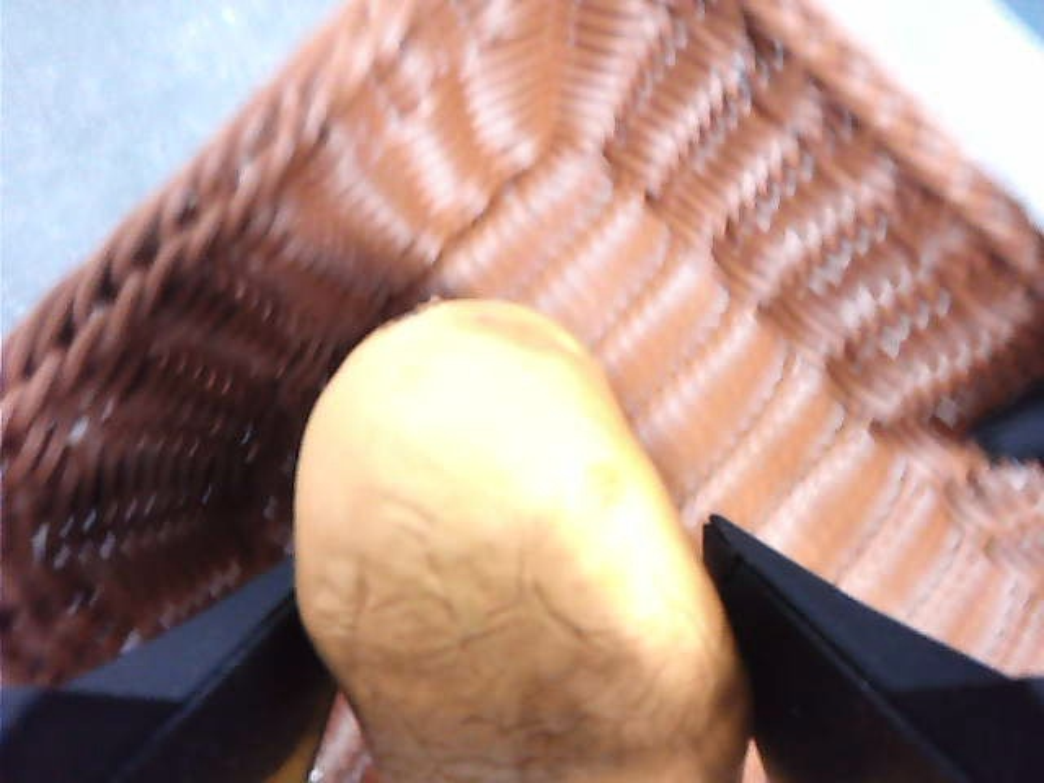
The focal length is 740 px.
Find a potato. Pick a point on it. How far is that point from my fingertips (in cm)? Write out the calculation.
Where the fingertips would meet: pixel (533, 542), depth ≈ 13.3 cm
Potato: pixel (513, 615), depth ≈ 8.0 cm
Ahead = object depth - fingertip depth = 8.0 - 13.3 = -5.3 cm
Right of the fingertips ≈ -0.2 cm
Down from the fingertips ≈ -0.3 cm
Distance = sqrt(ahead^2 + right^2 + down^2) = sqrt((-5.3)^2 + (-0.2)^2 + (-0.3)^2) = 5.3 cm
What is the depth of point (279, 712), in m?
0.097
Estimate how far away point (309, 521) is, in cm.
8.6
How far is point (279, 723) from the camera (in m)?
0.097
